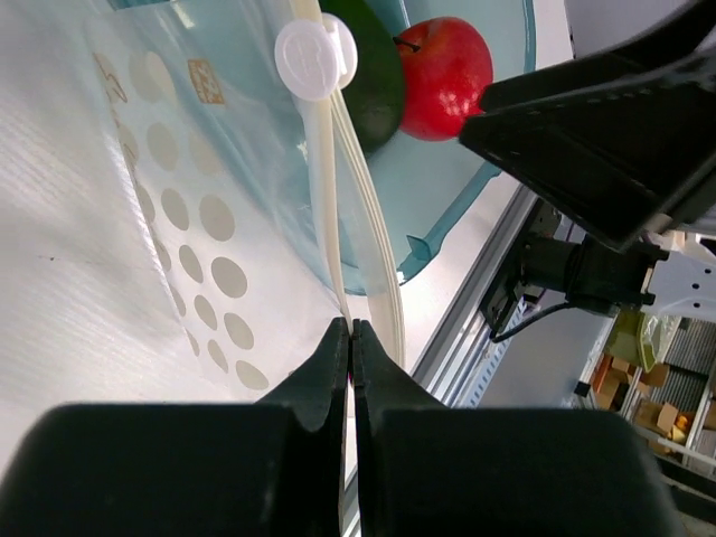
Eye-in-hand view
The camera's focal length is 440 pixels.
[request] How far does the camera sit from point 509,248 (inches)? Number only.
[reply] 20.6
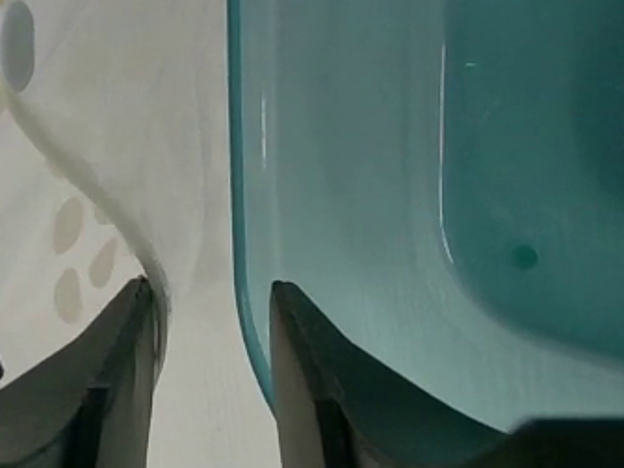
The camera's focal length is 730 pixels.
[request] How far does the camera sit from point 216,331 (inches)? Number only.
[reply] 11.8
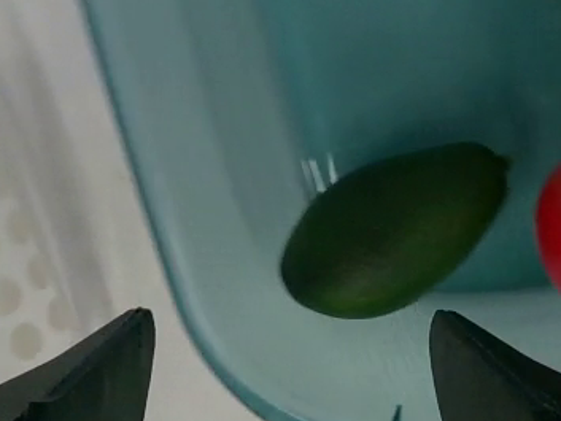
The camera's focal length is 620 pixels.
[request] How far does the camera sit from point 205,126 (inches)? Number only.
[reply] 12.5
